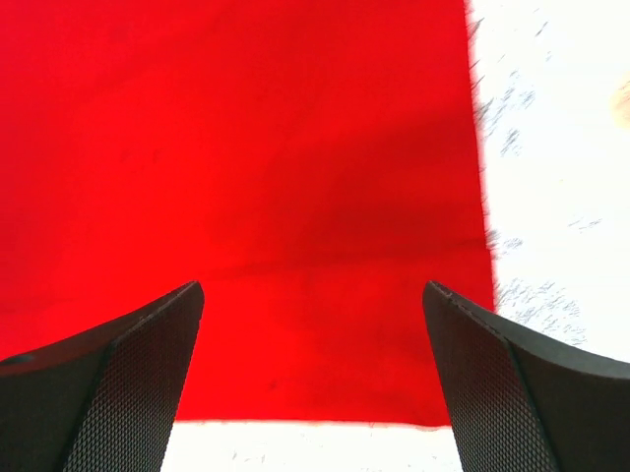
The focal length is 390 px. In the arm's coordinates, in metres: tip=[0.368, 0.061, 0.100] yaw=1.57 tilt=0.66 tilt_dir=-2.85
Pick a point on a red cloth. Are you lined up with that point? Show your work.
Red cloth: at (274, 151)
Going straight down, the gripper lands at: (344, 239)
Error right in the image ≈ -0.043 m
Error up in the image ≈ 0.051 m
Image right, in the arm's axes = (cos(yaw), sin(yaw)) = (cos(1.57), sin(1.57)) = (0.001, 1.000)
Image up, in the arm's axes = (-sin(yaw), cos(yaw)) = (-1.000, 0.001)
Move = error right × image right + error up × image up = -0.043 × (0.001, 1.000) + 0.051 × (-1.000, 0.001) = (-0.051, -0.043) m
Target = tip + move = (0.368, 0.061) + (-0.051, -0.043) = (0.317, 0.018) m
Distance to move = √((-0.051)² + (-0.043)²) = 0.067 m
Lined up (within 0.02 m)? 0.067 ≥ 0.02, so no
